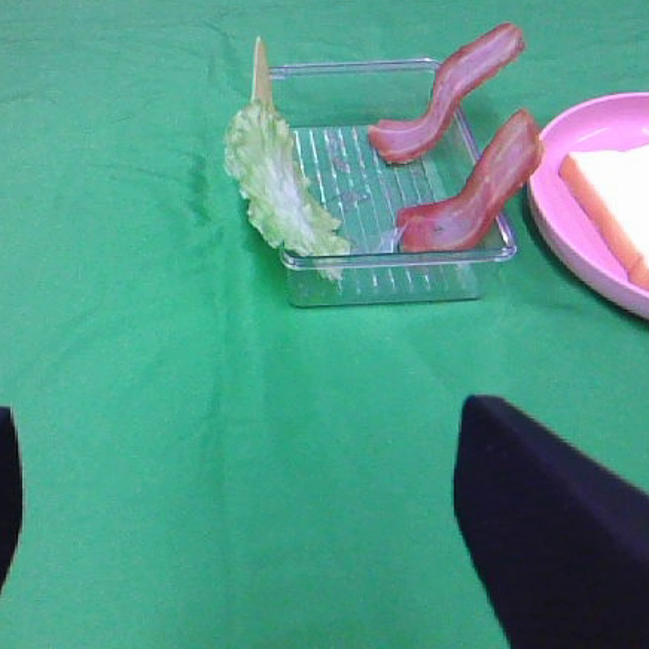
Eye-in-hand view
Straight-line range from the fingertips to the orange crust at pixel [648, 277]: 40.7 centimetres.
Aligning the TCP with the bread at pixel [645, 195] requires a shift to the right.
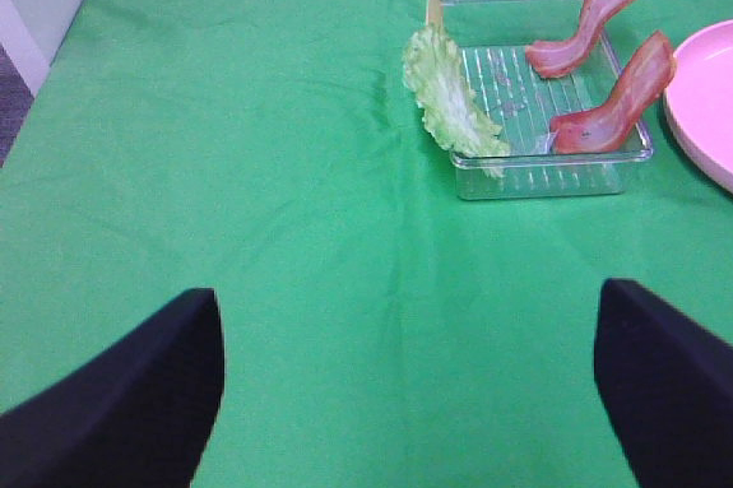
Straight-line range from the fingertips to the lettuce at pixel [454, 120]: 31.1 centimetres.
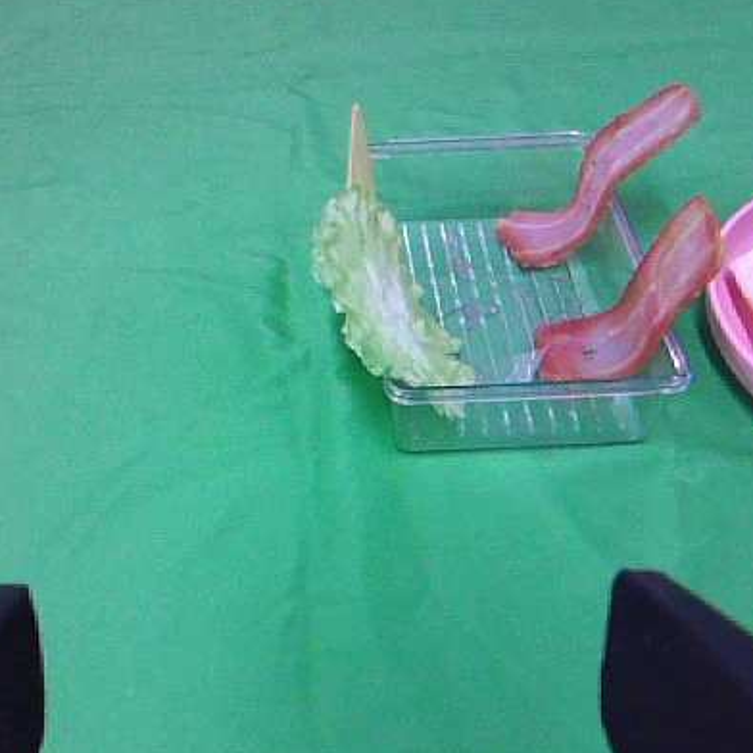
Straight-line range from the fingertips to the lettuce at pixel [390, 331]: 31.1 centimetres.
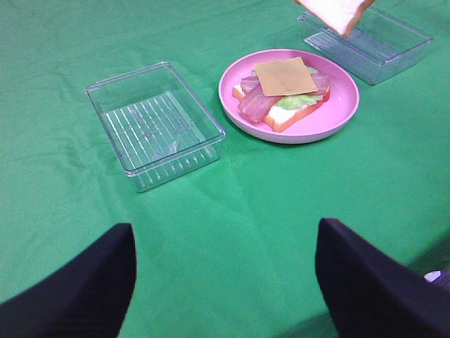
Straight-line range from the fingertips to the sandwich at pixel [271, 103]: 41.0 centimetres.
